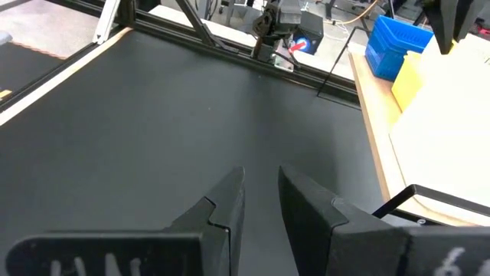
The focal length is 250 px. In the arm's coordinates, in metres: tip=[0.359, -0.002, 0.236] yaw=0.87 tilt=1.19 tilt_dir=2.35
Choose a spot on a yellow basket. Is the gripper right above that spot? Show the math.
Yellow basket: pixel (407, 85)
Spot straight below the gripper: below the image
Error right in the image ≈ 0.244 m
Error up in the image ≈ 0.249 m
Image right, in the arm's axes = (cos(yaw), sin(yaw)) = (cos(0.87), sin(0.87)) = (0.645, 0.764)
Image up, in the arm's axes = (-sin(yaw), cos(yaw)) = (-0.764, 0.645)
Move = error right × image right + error up × image up = 0.244 × (0.645, 0.764) + 0.249 × (-0.764, 0.645) = (-0.033, 0.347) m
Goal = tip + move = (0.359, -0.002) + (-0.033, 0.347) = (0.326, 0.345) m
Length of the move = √((-0.033)² + 0.347²) = 0.349 m
Lined up (within 0.02 m)? 0.349 ≥ 0.02, so no
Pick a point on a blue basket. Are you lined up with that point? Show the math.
Blue basket: pixel (399, 41)
Spot straight below the gripper: below the image
Error right in the image ≈ 0.242 m
Error up in the image ≈ 0.322 m
Image right, in the arm's axes = (cos(yaw), sin(yaw)) = (cos(0.87), sin(0.87)) = (0.645, 0.764)
Image up, in the arm's axes = (-sin(yaw), cos(yaw)) = (-0.764, 0.645)
Move = error right × image right + error up × image up = 0.242 × (0.645, 0.764) + 0.322 × (-0.764, 0.645) = (-0.090, 0.393) m
Goal = tip + move = (0.359, -0.002) + (-0.090, 0.393) = (0.269, 0.391) m
Length of the move = √((-0.090)² + 0.393²) = 0.403 m
Lined up (within 0.02 m)? 0.403 ≥ 0.02, so no
